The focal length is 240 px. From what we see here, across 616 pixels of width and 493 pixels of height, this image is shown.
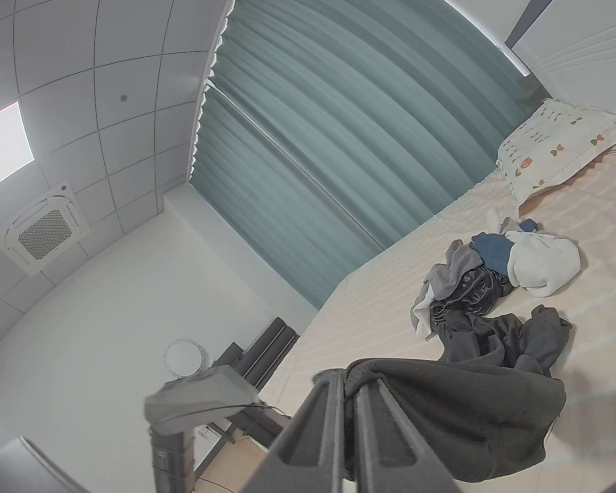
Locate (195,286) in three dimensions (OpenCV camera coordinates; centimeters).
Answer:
(-159.0, 54.6, 319.3)

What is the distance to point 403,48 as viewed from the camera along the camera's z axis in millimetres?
1168

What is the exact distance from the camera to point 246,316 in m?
3.28

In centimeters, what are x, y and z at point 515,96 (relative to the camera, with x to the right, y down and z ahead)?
(120.2, -93.0, 93.6)

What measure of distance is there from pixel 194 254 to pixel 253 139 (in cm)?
195.8

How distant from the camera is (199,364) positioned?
271.8cm

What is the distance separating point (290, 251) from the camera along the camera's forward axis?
2.97 metres

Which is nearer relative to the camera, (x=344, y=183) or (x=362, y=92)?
(x=362, y=92)

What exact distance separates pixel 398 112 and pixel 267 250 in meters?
2.36

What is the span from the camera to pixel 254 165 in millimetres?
2493

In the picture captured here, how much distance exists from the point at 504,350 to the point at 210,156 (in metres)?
3.28

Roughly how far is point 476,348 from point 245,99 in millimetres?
2539

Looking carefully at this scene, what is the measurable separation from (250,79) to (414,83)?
1464 mm

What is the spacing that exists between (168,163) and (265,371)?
2.88m

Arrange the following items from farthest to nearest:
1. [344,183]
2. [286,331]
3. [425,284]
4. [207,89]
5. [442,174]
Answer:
1. [286,331]
2. [207,89]
3. [344,183]
4. [442,174]
5. [425,284]

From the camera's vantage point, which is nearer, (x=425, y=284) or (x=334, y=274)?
(x=425, y=284)

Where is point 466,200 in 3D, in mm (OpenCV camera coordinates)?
(815, -246, 1047)

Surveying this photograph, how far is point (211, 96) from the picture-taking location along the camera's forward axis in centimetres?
229.0

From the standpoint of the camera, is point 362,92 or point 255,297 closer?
point 362,92

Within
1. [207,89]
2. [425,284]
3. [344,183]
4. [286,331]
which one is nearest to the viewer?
[425,284]

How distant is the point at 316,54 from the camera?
1.49 m

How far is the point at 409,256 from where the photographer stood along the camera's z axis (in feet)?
3.87

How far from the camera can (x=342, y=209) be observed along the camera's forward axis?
2.15m
